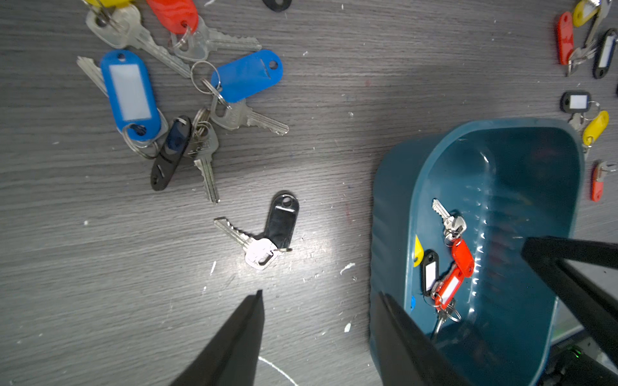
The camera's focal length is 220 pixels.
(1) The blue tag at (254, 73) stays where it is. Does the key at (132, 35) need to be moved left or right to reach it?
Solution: Right
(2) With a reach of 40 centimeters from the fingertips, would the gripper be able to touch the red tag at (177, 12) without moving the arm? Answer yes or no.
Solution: Yes
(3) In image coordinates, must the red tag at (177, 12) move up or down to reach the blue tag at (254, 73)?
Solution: Down
